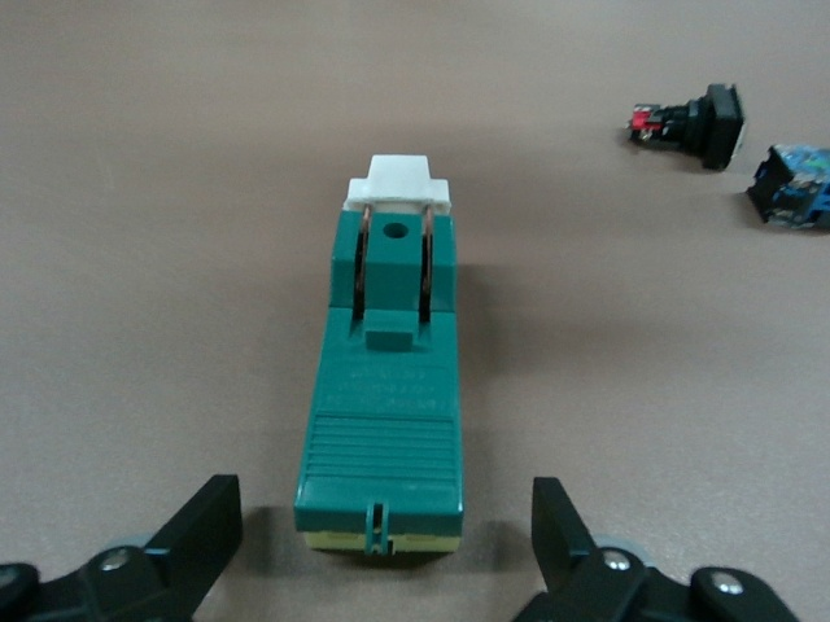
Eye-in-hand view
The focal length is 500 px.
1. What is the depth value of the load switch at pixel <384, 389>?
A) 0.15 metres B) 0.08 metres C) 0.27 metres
A
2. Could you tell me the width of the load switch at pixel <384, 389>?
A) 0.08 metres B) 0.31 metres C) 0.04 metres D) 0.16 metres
C
